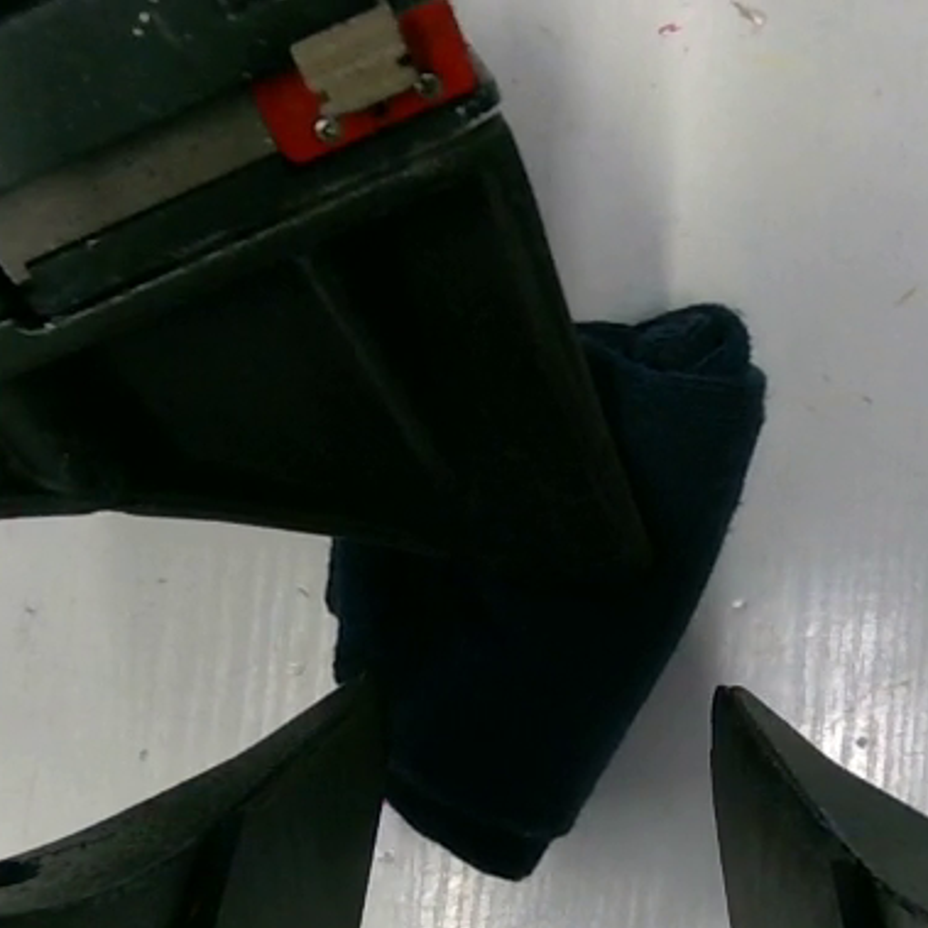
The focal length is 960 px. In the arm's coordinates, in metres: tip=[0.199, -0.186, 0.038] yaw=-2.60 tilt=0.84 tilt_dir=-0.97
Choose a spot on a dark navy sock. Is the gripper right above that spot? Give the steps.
Dark navy sock: at (517, 686)
Where the gripper would land: (554, 694)
Offset right in the image ≈ -0.006 m
Offset up in the image ≈ 0.001 m
Image right, in the arm's axes = (cos(yaw), sin(yaw)) = (cos(-2.60), sin(-2.60)) = (-0.857, -0.516)
Image up, in the arm's axes = (-sin(yaw), cos(yaw)) = (0.516, -0.857)
Move = offset right × image right + offset up × image up = -0.006 × (-0.857, -0.516) + 0.001 × (0.516, -0.857) = (0.006, 0.002) m
New position = tip + move = (0.199, -0.186) + (0.006, 0.002) = (0.205, -0.184) m
Distance to move = √(0.006² + 0.002²) = 0.006 m
Lined up (within 0.02 m)? 0.006 < 0.02, so yes
